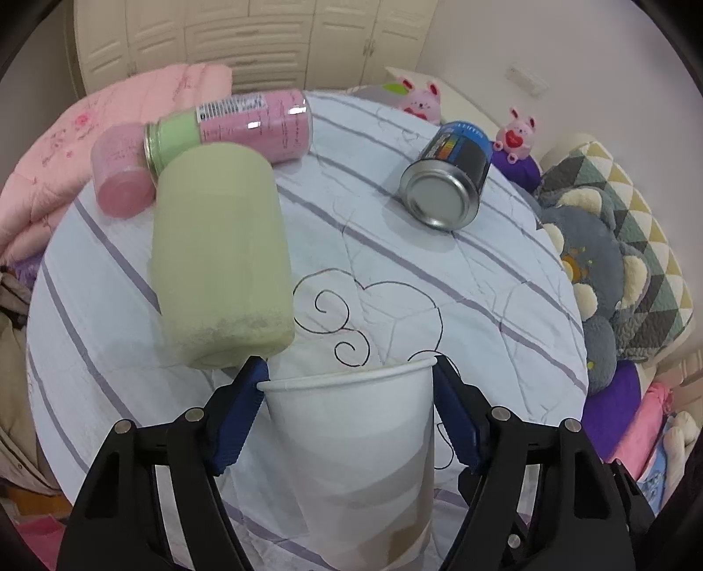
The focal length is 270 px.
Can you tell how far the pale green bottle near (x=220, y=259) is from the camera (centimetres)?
The camera is 10.1 cm from the pale green bottle near (x=220, y=259).
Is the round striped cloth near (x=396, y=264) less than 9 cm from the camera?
nope
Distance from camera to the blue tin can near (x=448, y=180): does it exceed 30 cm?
nope
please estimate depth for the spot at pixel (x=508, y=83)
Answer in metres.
Roughly 0.829 m from the viewpoint.
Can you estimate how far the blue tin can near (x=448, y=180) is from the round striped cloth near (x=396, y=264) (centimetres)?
Best guess: 7.2 cm.
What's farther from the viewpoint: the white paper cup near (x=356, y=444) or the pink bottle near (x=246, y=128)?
It would be the pink bottle.
